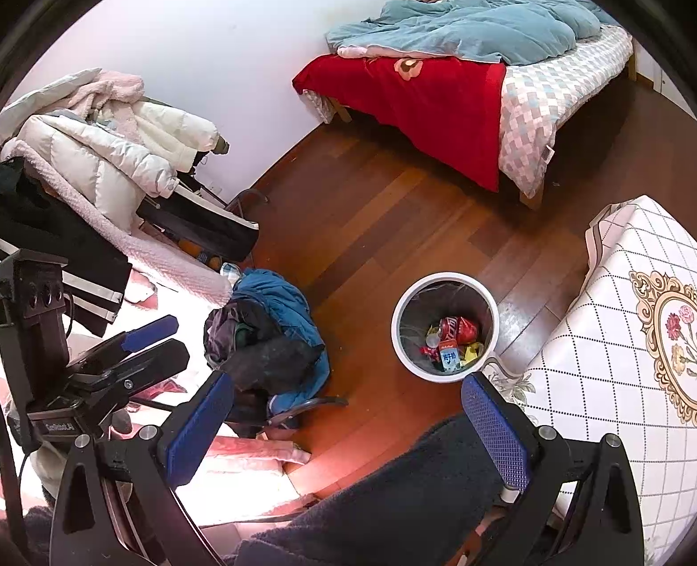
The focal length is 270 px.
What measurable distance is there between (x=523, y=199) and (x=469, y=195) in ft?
0.730

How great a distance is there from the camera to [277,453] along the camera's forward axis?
72.5cm

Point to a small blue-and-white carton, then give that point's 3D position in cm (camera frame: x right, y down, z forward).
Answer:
(449, 358), at (26.5, 19.5, 66.7)

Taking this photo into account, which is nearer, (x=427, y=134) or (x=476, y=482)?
(x=476, y=482)

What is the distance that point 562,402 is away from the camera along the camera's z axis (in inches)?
10.42

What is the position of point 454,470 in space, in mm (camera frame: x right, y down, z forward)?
(134, 233, 267)

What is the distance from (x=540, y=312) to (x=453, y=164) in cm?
62.2

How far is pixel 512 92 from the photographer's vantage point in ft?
1.606

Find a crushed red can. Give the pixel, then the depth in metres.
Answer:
(458,329), 0.686 metres

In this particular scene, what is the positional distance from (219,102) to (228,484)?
5.950 ft

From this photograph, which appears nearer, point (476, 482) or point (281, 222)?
point (476, 482)

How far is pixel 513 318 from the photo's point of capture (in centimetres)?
72.0

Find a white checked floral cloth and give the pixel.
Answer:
(616, 349)

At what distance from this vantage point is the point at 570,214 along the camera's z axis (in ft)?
2.406

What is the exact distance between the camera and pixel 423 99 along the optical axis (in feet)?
2.557

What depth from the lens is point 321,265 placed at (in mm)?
1167

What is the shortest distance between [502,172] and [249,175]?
1.512 m

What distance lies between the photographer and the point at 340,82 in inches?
43.61

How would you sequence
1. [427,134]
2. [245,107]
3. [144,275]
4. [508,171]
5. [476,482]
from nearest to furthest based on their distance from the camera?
1. [476,482]
2. [508,171]
3. [144,275]
4. [427,134]
5. [245,107]

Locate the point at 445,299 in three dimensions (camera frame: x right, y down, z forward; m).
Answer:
(0.243, 0.039, 0.663)
